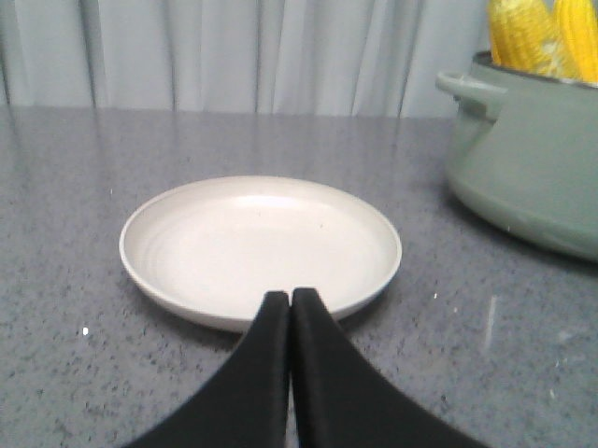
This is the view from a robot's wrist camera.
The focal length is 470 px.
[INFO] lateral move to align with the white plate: 0.052m left
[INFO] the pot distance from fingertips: 0.297m
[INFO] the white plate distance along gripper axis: 0.218m
